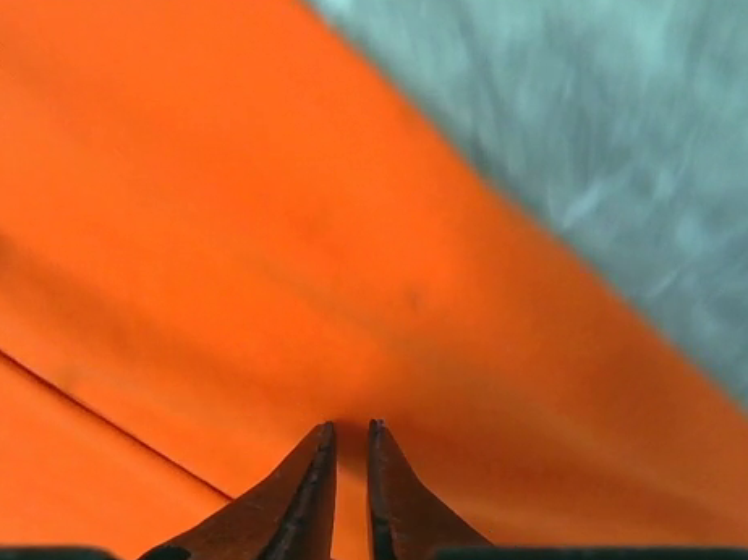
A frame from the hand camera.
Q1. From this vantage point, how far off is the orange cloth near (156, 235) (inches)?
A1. Somewhere near 6 inches.

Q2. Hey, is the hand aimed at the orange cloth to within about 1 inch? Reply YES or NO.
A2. NO

